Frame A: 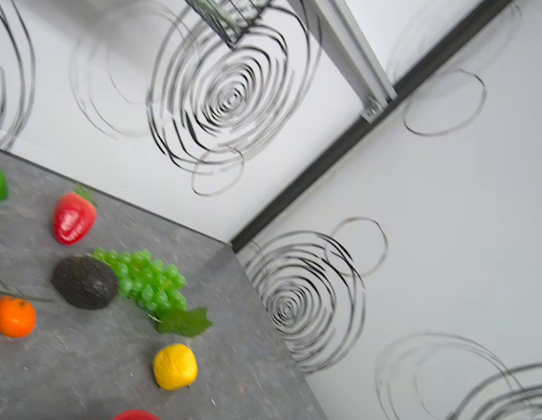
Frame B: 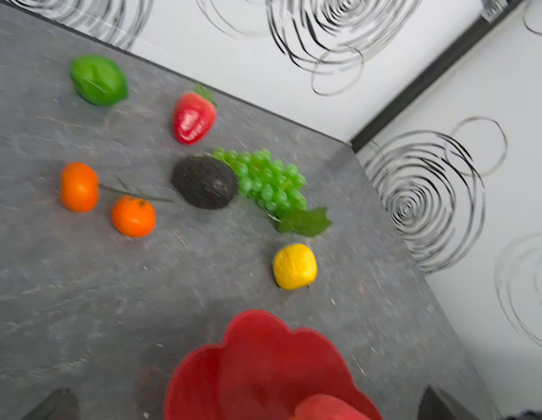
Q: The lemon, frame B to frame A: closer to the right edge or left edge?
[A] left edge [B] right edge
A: A
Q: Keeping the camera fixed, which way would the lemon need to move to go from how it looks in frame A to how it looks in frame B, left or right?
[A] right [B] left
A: A
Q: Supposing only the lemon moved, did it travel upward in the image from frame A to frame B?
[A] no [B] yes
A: B
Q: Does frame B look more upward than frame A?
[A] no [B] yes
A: A
